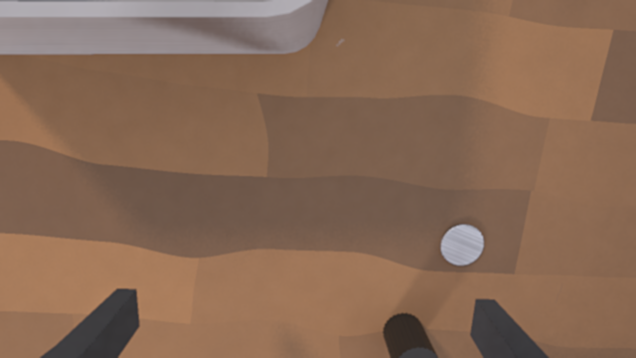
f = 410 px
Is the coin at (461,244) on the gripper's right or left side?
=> right
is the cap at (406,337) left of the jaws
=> no
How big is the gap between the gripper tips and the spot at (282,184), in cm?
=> 6.3 centimeters
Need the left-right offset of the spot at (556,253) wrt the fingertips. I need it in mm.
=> 105 millimeters to the right
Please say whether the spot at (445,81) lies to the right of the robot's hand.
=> yes
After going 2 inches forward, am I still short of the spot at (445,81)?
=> yes
